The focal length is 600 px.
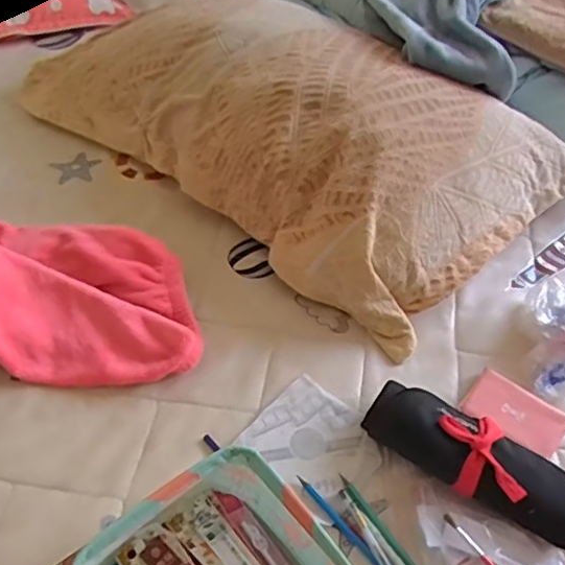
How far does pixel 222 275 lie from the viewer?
747 millimetres

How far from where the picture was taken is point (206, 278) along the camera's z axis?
74.3cm

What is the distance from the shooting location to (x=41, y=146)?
888mm

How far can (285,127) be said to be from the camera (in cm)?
71.3

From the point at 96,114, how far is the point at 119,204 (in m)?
0.152

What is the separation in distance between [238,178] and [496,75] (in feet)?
1.171

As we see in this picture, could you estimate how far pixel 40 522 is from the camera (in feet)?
1.776

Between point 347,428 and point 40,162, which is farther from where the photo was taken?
point 40,162

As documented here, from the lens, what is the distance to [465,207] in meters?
0.697

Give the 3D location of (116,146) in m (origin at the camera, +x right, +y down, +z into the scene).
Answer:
(-0.238, -0.195, 0.871)

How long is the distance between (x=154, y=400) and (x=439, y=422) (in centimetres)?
29.4

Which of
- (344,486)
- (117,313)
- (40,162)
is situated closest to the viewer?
(344,486)

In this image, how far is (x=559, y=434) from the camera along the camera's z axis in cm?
60.9

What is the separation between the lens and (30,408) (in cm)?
60.7

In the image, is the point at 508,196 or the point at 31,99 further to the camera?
the point at 31,99

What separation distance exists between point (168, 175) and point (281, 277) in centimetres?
24.5

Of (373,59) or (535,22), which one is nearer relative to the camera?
(373,59)

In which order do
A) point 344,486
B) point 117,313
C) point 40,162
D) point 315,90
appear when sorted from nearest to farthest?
point 344,486 < point 117,313 < point 315,90 < point 40,162

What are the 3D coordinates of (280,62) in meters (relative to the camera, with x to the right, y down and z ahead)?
(-0.003, -0.279, 0.768)

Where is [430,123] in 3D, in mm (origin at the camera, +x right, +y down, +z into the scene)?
(176, -188, 715)

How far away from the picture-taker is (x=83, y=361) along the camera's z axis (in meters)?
0.632

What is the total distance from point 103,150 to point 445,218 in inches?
19.73

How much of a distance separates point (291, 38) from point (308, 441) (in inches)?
20.44
